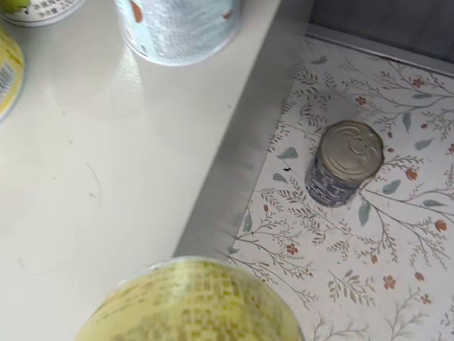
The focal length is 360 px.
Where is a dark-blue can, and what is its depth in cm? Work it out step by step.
Position in the image: (346, 169)
Endpoints: (322, 204), (366, 124)
Size in the image = √((366 - 322)² + (204 - 124)²) = 91 px
True size ≈ 11.6 cm
Depth = focal length × true size / size in the image = 360 × 11.6 / 91 = 45.9 cm
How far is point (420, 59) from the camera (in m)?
0.586
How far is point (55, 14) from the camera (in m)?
0.219
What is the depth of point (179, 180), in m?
0.178
